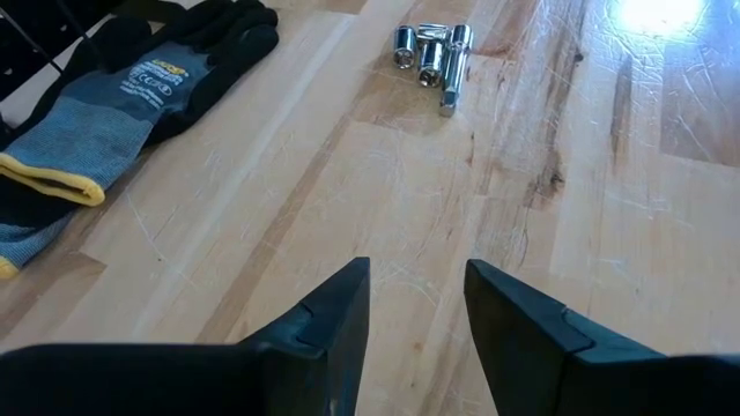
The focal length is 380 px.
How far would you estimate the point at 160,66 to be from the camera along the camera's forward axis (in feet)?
0.86

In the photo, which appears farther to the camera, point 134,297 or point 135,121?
point 135,121

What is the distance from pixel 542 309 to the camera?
7.3 cm

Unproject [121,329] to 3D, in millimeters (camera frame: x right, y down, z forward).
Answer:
(-126, 59, 186)

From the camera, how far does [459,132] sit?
0.750ft

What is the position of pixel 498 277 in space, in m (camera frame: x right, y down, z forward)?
(0.030, 0.016, 0.089)

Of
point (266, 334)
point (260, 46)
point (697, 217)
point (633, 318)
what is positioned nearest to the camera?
point (266, 334)

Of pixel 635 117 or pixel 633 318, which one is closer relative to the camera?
pixel 633 318

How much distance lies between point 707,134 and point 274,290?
252 mm

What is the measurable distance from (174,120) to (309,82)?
0.311 ft

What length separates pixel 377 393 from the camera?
0.16m

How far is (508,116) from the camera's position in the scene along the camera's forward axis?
0.758ft

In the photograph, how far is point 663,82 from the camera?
231mm

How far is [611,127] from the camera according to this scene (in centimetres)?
21.8

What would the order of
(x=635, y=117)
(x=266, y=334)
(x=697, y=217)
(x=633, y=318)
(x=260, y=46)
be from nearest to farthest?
(x=266, y=334)
(x=633, y=318)
(x=697, y=217)
(x=635, y=117)
(x=260, y=46)

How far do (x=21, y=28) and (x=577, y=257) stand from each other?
380 millimetres

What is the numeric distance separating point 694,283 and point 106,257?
30.0cm

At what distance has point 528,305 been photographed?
7.4cm

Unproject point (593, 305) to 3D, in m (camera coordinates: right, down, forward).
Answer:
(0.100, 0.042, 0.168)

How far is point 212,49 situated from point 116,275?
0.18m

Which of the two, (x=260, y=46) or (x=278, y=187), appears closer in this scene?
(x=278, y=187)

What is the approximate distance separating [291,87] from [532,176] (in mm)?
173

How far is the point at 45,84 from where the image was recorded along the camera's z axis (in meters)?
0.27
